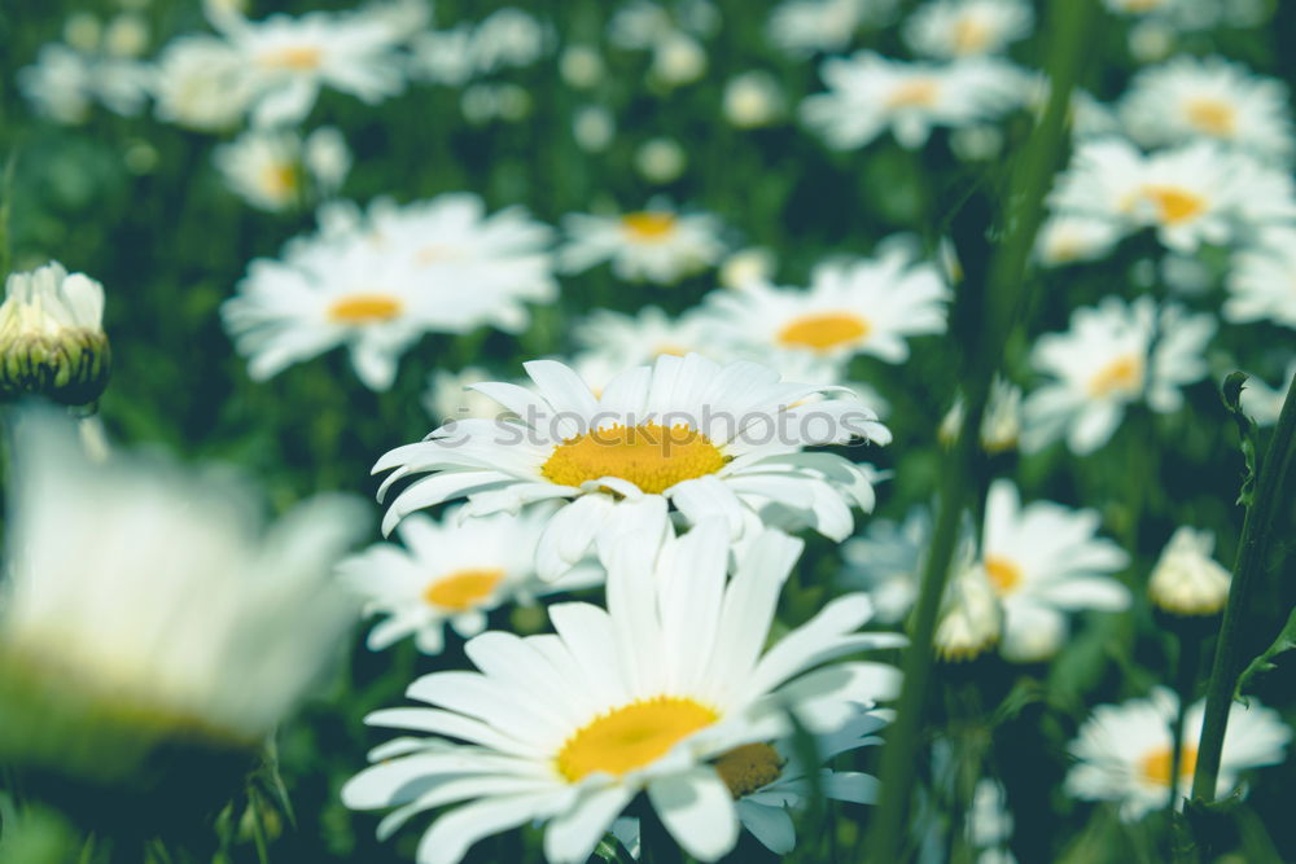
1. The length of the yellow pollen disc at [635, 456] is what?
Best guess, 2.1 cm.
2. From the image, estimate how long the white flower in foreground at [646, 455] really is.
6.0 cm.
3. Guess how far the white flower in foreground at [646, 455] is from the lens.
Around 22.2 cm.
4. Camera-to-yellow pollen disc at [635, 456] range?
Around 22.2 cm.
